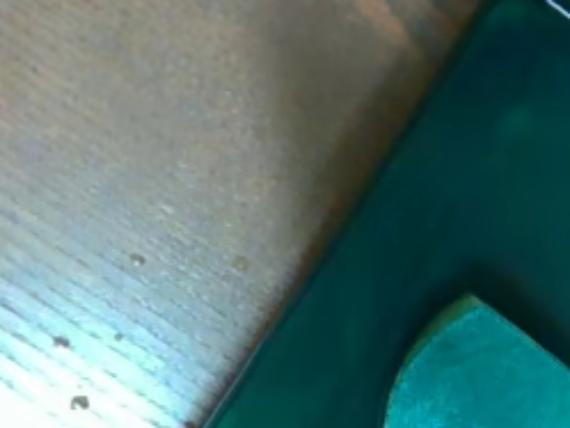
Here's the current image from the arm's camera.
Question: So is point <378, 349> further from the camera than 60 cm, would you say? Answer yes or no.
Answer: No

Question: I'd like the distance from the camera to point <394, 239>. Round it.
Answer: Approximately 28 cm

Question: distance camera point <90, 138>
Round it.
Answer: Approximately 27 cm

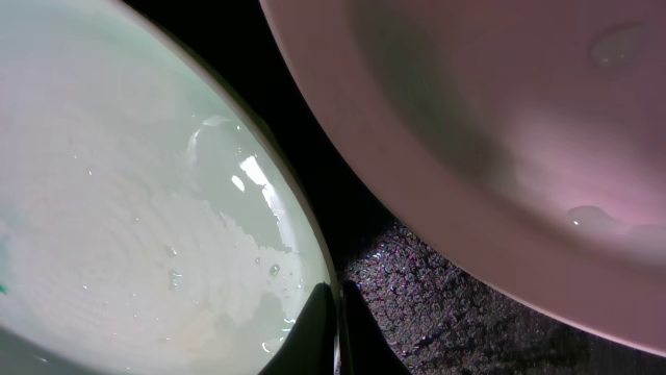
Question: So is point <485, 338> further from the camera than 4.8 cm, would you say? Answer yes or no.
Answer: Yes

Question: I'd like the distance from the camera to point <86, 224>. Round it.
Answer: Approximately 11 cm

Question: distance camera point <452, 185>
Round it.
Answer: Approximately 7 cm

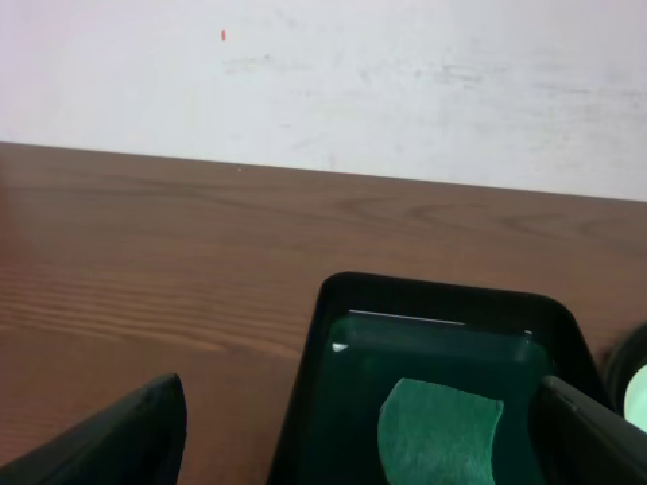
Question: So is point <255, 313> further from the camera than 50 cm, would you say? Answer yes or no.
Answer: No

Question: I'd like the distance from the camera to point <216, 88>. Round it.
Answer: Approximately 59 cm

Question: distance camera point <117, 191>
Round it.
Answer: Approximately 55 cm

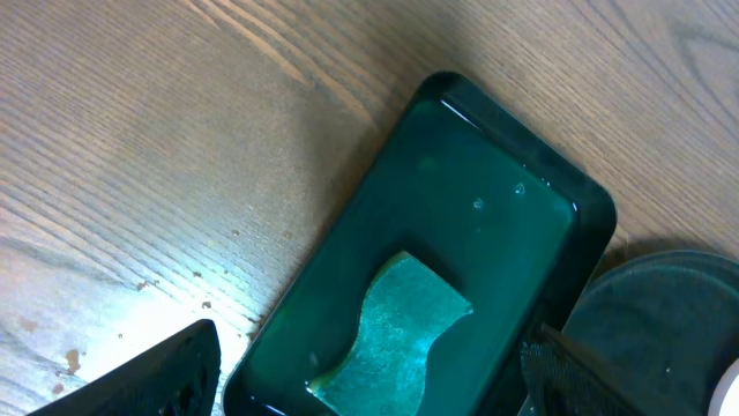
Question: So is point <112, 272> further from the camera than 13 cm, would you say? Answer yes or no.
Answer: Yes

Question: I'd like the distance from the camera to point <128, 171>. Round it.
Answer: Approximately 25 cm

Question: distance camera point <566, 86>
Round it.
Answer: Approximately 33 cm

